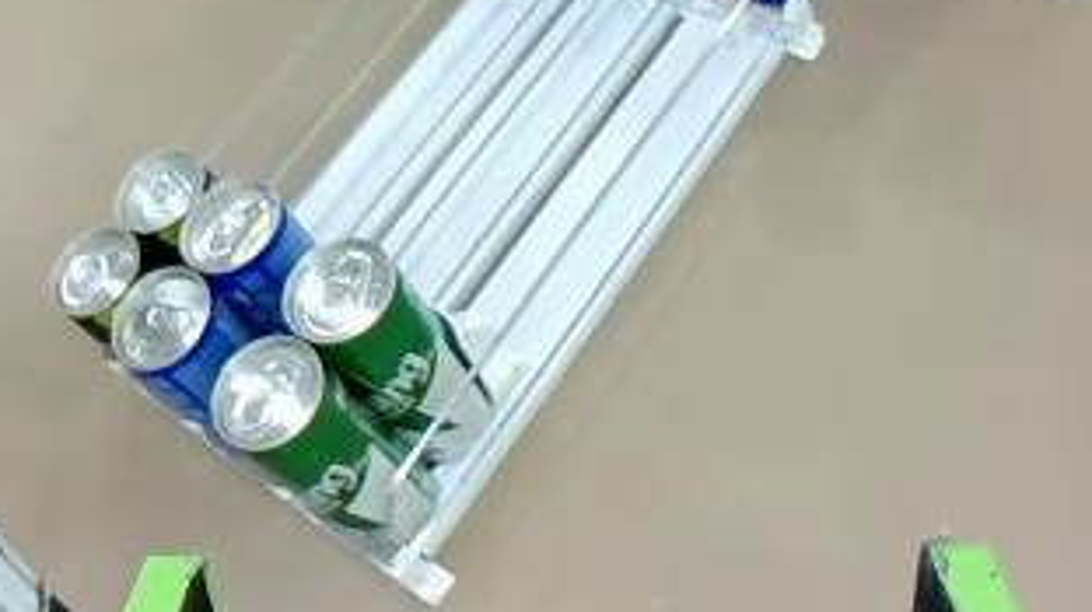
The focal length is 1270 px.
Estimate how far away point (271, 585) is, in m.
0.61
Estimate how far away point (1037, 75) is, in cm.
66.3
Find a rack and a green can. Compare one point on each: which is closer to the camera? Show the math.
Rack: pixel (512, 152), depth ≈ 72.1 cm
Green can: pixel (351, 302), depth ≈ 52.0 cm
Compare the depths: 52.0 < 72.1
Closer: green can
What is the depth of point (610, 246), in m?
0.67
